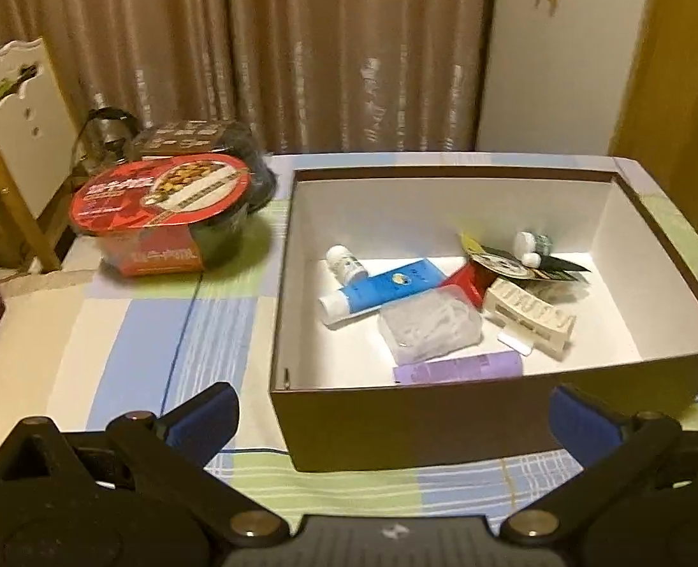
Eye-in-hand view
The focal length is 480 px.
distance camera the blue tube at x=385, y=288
Roughly 0.464 meters from the viewpoint.
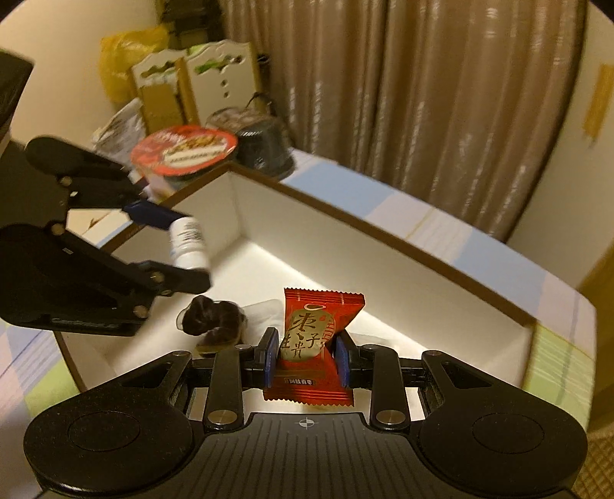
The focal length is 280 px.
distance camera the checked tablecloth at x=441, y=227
Roughly 0.400 meters from the viewpoint.
